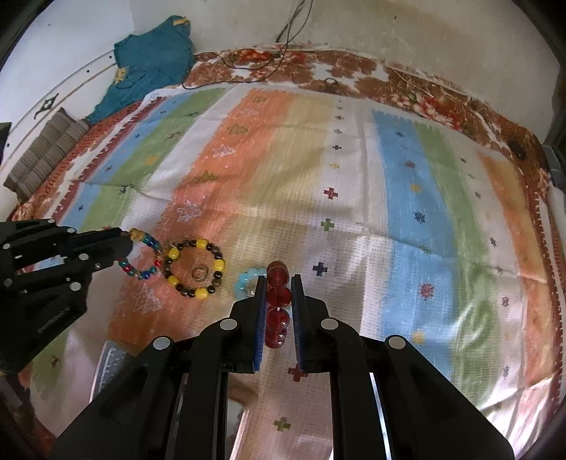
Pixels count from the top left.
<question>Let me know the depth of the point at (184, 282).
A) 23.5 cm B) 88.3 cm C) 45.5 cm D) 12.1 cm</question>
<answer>A) 23.5 cm</answer>
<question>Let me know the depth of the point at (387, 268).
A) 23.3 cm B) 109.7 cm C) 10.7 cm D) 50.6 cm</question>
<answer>A) 23.3 cm</answer>
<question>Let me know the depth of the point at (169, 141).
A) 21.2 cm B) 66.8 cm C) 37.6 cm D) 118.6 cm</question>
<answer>C) 37.6 cm</answer>
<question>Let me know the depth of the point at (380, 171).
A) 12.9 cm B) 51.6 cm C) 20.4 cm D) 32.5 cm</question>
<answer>D) 32.5 cm</answer>
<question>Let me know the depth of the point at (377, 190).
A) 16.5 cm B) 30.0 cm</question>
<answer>B) 30.0 cm</answer>
